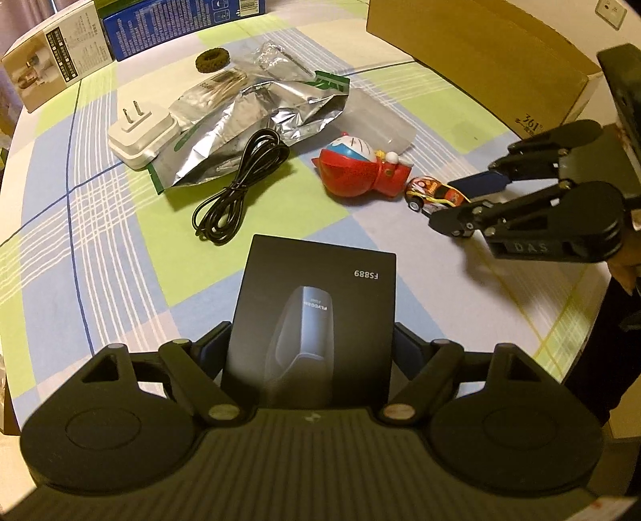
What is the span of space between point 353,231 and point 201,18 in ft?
1.515

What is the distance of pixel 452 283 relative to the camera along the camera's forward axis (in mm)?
200

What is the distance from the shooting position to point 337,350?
0.132 meters

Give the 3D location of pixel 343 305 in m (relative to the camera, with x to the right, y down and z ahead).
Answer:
(0.015, 0.025, 0.142)

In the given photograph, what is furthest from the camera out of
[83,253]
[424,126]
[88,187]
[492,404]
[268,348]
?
[424,126]

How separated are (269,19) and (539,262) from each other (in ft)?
1.759

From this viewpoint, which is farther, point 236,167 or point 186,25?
point 186,25

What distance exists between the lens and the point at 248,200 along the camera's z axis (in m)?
0.226

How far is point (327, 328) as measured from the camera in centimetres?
13.5

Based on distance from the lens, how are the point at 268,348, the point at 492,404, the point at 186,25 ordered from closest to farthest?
the point at 492,404
the point at 268,348
the point at 186,25

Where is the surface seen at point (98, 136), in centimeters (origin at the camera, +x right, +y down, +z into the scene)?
(-24.8, -13.7, 26.2)

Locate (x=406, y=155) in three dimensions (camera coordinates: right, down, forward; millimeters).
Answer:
(87, -91, 257)

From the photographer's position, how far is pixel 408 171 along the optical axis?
0.680 ft

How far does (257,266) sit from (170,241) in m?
0.100

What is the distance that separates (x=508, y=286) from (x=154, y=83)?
1.488ft

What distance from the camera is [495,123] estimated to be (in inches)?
11.71

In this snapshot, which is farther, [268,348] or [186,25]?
[186,25]

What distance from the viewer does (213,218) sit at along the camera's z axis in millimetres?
201

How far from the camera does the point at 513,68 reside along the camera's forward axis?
0.236 metres

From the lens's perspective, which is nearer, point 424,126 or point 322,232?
point 322,232

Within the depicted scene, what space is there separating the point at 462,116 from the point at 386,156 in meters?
0.185

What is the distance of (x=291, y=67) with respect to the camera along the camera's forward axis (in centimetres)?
25.8

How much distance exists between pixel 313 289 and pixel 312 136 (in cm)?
17.1
